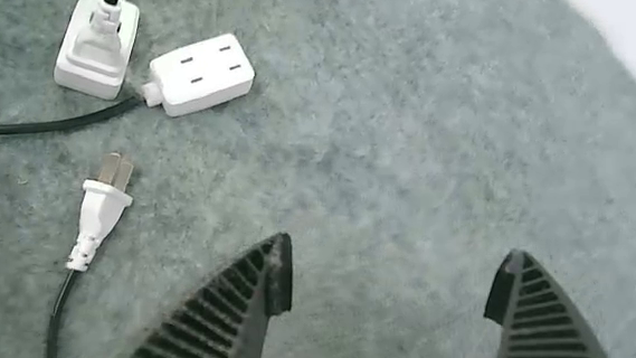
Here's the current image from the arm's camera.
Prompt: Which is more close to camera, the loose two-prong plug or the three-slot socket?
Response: the loose two-prong plug

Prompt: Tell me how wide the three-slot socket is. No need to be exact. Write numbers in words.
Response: three centimetres

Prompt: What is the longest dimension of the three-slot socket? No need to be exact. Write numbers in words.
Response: five centimetres

